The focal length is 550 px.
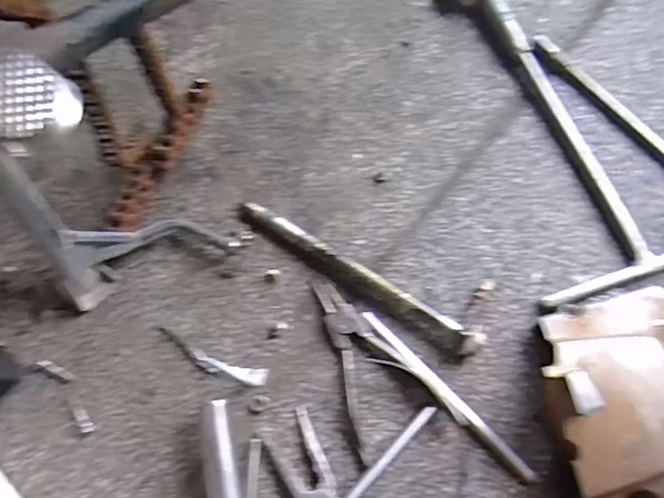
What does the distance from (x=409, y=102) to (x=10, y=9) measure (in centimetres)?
36.6

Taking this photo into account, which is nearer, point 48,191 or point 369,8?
point 48,191

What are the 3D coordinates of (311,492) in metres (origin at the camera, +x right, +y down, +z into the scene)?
(-0.016, 0.184, 0.418)

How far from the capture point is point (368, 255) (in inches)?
19.50

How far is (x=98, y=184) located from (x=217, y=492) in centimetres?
30.3

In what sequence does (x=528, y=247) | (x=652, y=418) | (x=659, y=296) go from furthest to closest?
(x=528, y=247), (x=659, y=296), (x=652, y=418)

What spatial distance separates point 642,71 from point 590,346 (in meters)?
0.315

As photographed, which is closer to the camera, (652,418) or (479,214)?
(652,418)

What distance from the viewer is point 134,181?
19.82 inches

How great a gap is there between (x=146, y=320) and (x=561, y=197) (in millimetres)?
391

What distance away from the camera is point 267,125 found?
1.782 ft

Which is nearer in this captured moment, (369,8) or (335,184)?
(335,184)

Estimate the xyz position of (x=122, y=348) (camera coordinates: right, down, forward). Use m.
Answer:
(-0.178, 0.085, 0.472)

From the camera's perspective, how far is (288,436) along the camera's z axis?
17.54 inches

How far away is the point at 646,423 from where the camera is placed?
1.314 feet

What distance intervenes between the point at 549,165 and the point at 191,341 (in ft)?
1.200

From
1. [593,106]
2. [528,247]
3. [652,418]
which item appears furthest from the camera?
[593,106]

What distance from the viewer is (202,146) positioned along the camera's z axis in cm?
53.5

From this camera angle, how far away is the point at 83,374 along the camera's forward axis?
1.516 feet

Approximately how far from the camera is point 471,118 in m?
0.540

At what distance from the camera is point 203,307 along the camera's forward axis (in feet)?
1.579

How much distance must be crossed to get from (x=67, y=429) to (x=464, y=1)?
0.555 metres

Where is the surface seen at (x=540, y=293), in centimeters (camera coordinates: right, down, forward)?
(18.2, 3.8, 48.1)
